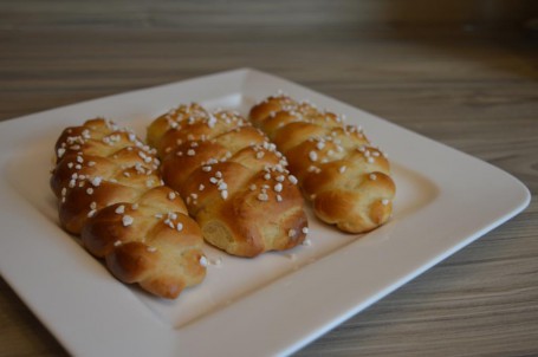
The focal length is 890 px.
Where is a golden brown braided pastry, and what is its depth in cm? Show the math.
Pixel: (127, 208)
Edge pixels: (65, 130), (186, 286)
Apparent size = sqrt((186 - 65)^2 + (286 - 130)^2) = 197 px
Physical size: about 11.0 cm
Distance from the camera = focal length * physical size / apparent size = 890 * 11.0 / 197 = 49.7 cm
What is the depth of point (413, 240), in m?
0.501
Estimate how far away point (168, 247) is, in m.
0.470
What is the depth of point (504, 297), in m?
0.486
